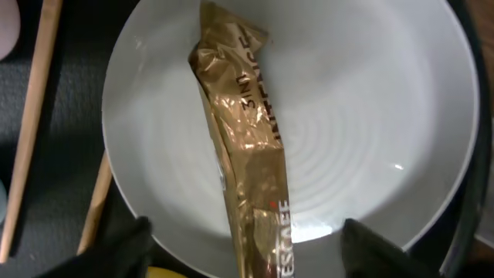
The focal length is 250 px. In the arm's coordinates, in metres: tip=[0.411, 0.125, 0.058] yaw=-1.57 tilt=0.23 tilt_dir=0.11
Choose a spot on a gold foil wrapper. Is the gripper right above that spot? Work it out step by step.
Gold foil wrapper: pixel (247, 170)
Going straight down, the gripper lands at: (246, 192)
Error right in the image ≈ 0.000 m
Error up in the image ≈ 0.012 m
Image right, in the arm's axes = (cos(yaw), sin(yaw)) = (cos(-1.57), sin(-1.57)) = (0.001, -1.000)
Image up, in the arm's axes = (-sin(yaw), cos(yaw)) = (1.000, 0.001)
Move = error right × image right + error up × image up = 0.000 × (0.001, -1.000) + 0.012 × (1.000, 0.001) = (0.012, 0.000) m
New position = tip + move = (0.411, 0.125) + (0.012, 0.000) = (0.423, 0.125) m
Length of the move = √(0.012² + 0.000²) = 0.012 m
Lined up (within 0.02 m)? 0.012 < 0.02, so yes
